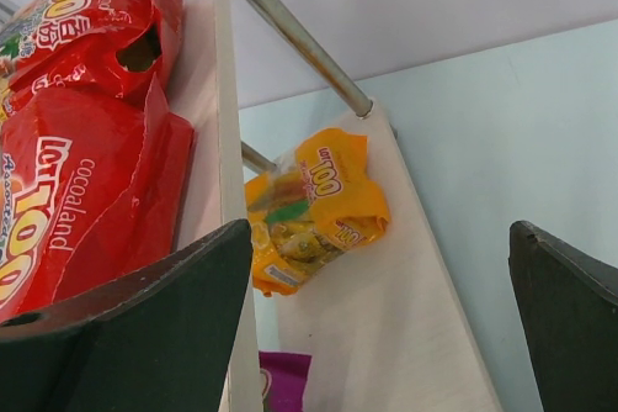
Query: how far is the purple bag located at (x=284, y=369) off the gripper centerline, left or right?
Result: 0.085 m left, roughly.
Query: What left-right shift would put the TCP in line with the orange-yellow bag located at (x=315, y=209)?
Result: Approximately 0.066 m left.
Query: Suppose you drive the end effector forward by 0.4 m. Would you still come up short of the orange-yellow bag located at (x=315, y=209)?
Result: no
